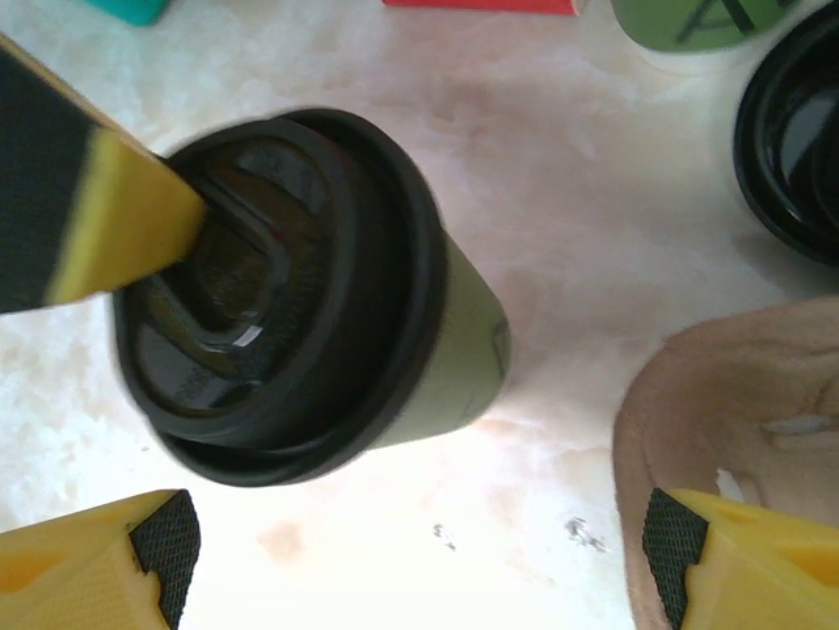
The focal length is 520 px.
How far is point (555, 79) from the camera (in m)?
0.22
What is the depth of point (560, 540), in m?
0.18
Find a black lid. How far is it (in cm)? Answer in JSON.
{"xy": [791, 101], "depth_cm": 16.6}
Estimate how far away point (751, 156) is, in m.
0.16
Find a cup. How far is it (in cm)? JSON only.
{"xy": [324, 328], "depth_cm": 9.5}
